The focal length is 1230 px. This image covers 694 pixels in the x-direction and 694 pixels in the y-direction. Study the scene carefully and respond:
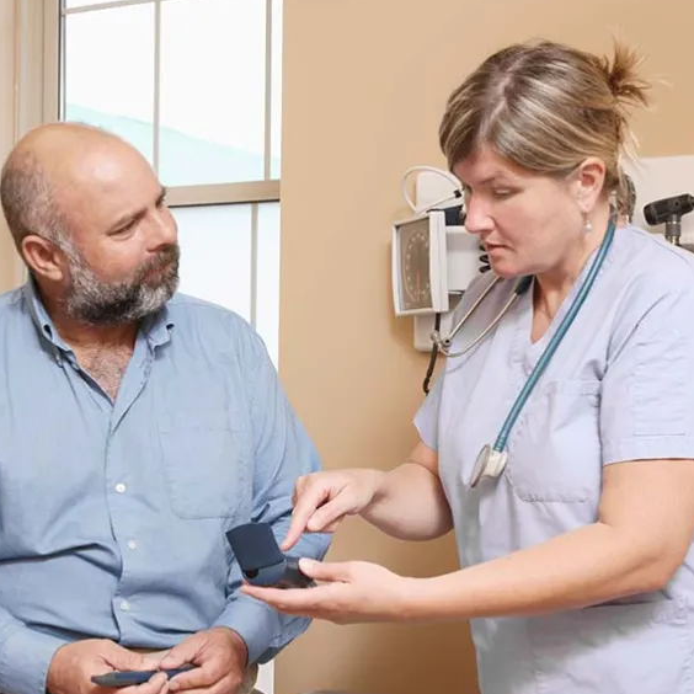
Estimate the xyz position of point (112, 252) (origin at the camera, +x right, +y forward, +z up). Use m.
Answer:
(-0.33, 1.74, 0.13)

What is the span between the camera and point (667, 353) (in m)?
1.47

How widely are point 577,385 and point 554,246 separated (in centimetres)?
18

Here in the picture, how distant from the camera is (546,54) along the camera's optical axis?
1.58 metres

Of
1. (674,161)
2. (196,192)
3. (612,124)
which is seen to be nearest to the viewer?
(612,124)

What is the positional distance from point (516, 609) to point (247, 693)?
0.51 m

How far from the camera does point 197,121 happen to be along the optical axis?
118 inches

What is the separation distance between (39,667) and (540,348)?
0.77 meters

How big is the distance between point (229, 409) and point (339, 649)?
696 mm

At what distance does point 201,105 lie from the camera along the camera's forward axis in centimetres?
301

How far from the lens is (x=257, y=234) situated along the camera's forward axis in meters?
2.86

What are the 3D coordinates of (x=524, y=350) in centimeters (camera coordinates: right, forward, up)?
(24, 166, 0)

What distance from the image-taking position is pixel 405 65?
86.2 inches

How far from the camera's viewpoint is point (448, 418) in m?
1.73

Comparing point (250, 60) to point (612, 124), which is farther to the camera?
point (250, 60)

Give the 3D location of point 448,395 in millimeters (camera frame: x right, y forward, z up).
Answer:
(145, 1757, -69)

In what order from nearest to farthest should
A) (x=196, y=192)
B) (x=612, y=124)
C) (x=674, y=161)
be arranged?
(x=612, y=124)
(x=674, y=161)
(x=196, y=192)

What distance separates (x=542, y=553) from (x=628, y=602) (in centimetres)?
17

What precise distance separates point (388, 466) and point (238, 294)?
843 mm

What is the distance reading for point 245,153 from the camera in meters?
2.92

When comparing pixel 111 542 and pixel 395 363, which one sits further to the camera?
pixel 395 363

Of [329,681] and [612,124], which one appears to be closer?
[612,124]

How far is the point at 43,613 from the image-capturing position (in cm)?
164
